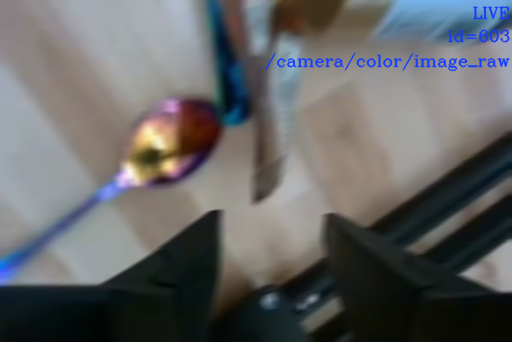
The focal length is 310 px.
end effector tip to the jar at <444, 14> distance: 145 mm
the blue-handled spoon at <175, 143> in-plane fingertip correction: left by 52 mm, then up by 8 mm
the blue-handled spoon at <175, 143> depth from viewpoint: 182 mm
